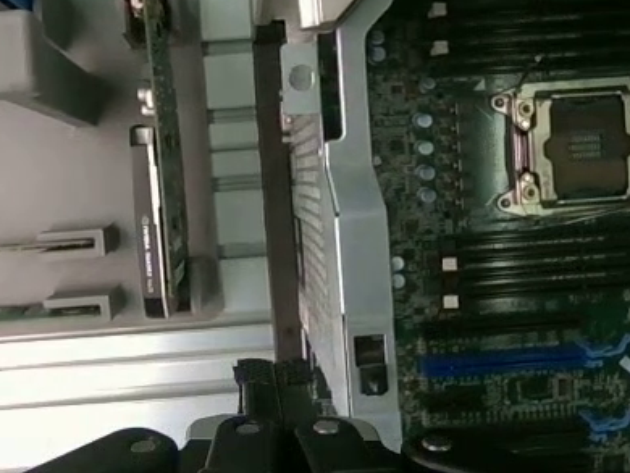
the grey parts holder at 5,60 z-depth: 21 centimeters
farther of the motherboard at 538,359 and the green expansion card at 152,171: the motherboard
the spot at 449,443 range from camera: 11 centimeters
the processor socket at 587,146 camera depth: 37 centimeters
lens-to-open computer case at 331,36 distance: 22 centimeters
the spot at 54,76 compared to the spot at 115,139, nearer: the spot at 54,76
